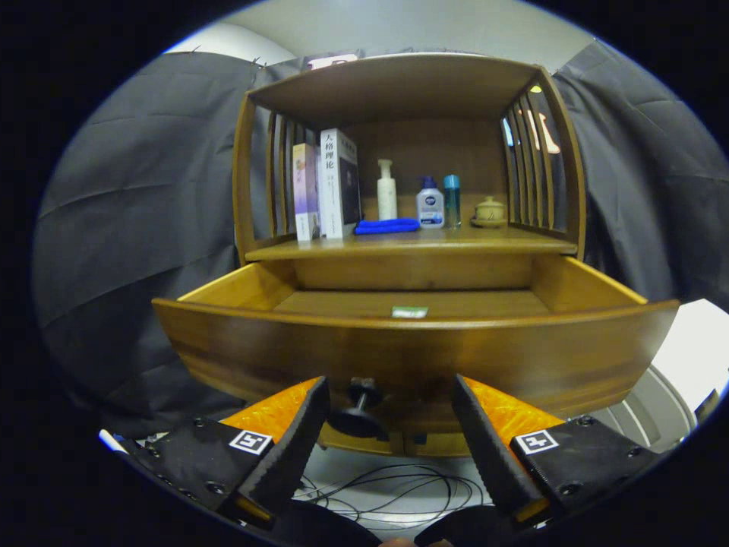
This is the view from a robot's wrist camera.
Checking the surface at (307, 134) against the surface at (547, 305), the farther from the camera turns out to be the surface at (307, 134).
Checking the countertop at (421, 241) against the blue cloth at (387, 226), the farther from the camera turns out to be the blue cloth.
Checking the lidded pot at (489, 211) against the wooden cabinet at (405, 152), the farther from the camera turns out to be the wooden cabinet.
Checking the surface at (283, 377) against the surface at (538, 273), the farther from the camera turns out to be the surface at (538, 273).
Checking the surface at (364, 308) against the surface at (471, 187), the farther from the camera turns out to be the surface at (471, 187).
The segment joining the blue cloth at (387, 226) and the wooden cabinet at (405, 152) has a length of 11.3 inches.
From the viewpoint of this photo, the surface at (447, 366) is 5.1 inches away.
